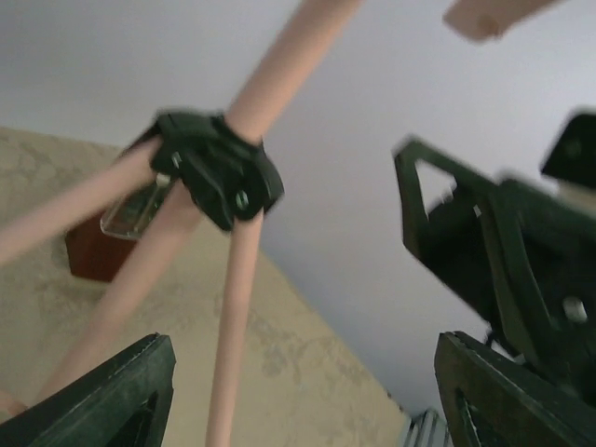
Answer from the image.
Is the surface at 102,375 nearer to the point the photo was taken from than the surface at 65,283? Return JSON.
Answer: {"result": true}
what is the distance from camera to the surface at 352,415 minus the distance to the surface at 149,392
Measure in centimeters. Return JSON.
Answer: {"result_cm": 45.4}
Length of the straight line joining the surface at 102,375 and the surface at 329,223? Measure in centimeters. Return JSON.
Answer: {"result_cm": 69.6}
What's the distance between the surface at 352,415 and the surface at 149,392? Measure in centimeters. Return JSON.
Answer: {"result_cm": 52.8}
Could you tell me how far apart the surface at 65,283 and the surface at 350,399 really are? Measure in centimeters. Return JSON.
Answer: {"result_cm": 42.8}
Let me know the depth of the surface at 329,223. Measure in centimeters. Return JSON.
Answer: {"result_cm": 75.7}
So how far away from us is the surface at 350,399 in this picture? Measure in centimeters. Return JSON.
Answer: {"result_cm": 56.1}
